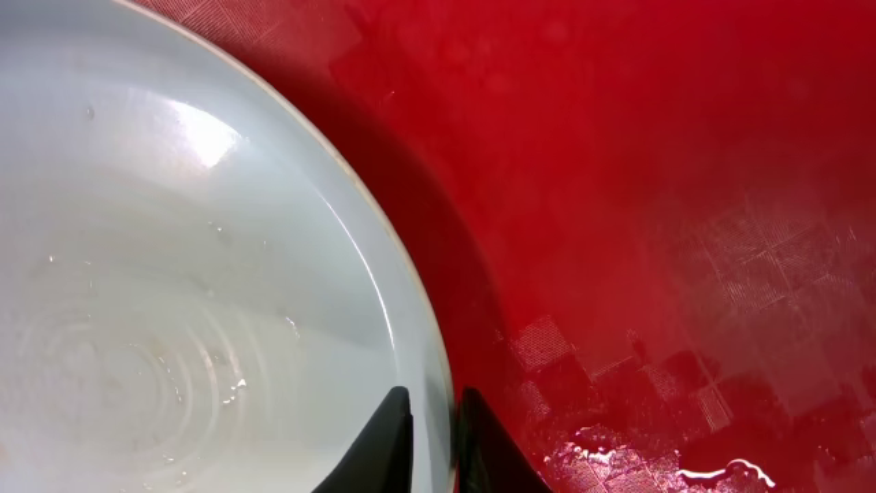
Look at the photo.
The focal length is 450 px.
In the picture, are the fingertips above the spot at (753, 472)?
Yes

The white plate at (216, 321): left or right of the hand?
Left

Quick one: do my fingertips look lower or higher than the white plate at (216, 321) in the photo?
Lower

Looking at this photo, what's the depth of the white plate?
11.2 centimetres

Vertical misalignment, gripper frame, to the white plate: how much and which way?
Up 0.7 centimetres

